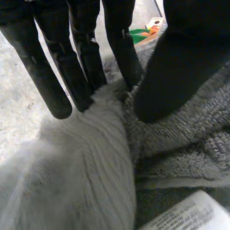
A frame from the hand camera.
Find the distance between pixel column 23, row 103 and the camera. (in mm)
Roughly 600 mm.

What distance separates pixel column 32, row 119 from the camera, in mm?
Roughly 609 mm.

Q: distance between pixel column 20, row 134 and pixel column 4, row 97, in mm?
Roughly 123 mm.

Estimate how far from the lens pixel column 22, row 78 is. (in mm)
Roughly 622 mm.

How far from pixel column 22, row 78 is pixel column 32, row 119, in mm?
Roughly 143 mm.

Quick check: how far is pixel column 23, row 103 from pixel column 34, row 121, in mm?
Roughly 66 mm.

